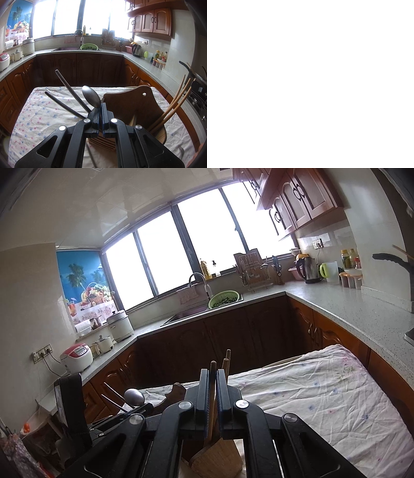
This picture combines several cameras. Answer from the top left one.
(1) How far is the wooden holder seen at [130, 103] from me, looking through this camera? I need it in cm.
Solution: 14.0 centimeters or so.
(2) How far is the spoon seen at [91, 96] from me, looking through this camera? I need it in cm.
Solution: 9.9 centimeters or so.
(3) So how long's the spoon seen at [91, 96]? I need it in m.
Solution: Roughly 0.036 meters.
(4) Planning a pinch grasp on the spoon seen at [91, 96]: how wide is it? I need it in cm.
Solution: Probably around 1.6 centimeters.
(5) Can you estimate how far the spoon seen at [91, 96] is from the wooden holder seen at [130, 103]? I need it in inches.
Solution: That's roughly 3.2 inches.
